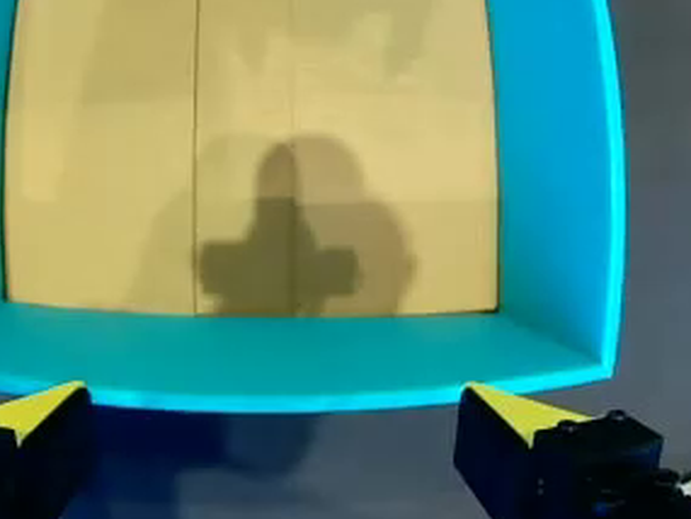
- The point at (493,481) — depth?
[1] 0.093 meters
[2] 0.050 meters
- [1] 0.093 meters
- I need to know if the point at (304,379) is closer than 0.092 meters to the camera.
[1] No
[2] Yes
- [1] No
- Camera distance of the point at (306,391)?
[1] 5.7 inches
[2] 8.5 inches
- [2] 8.5 inches
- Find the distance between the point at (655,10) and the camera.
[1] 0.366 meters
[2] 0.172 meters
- [1] 0.366 meters
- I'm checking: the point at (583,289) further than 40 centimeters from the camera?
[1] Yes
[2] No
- [2] No
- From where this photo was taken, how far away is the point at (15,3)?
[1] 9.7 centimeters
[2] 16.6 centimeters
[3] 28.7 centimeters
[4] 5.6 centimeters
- [3] 28.7 centimeters
